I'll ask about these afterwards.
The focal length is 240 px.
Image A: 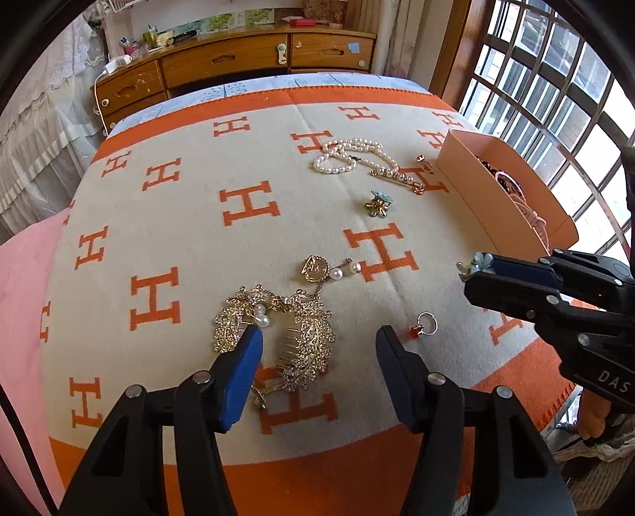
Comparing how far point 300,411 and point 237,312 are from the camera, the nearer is point 300,411.
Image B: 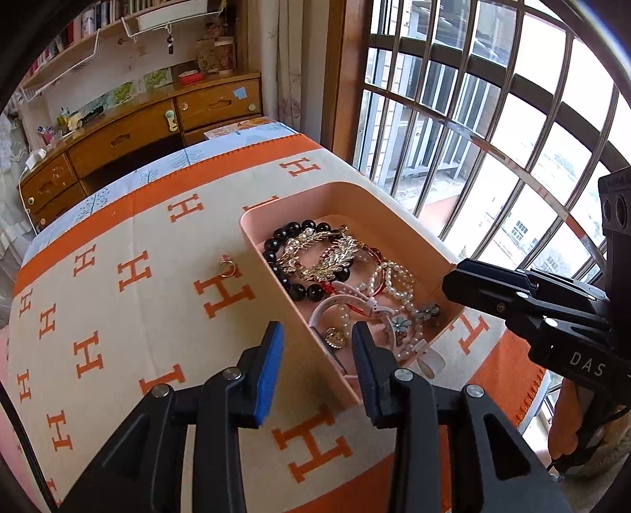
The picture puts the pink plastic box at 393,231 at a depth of 0.221 m.
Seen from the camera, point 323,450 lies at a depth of 0.135 m.
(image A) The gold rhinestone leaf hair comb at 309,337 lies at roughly 0.133 m from the camera.
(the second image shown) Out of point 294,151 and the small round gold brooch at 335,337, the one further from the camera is point 294,151.
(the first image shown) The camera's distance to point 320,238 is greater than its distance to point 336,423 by 0.059 m.
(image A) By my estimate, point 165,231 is 0.175 m from the camera.
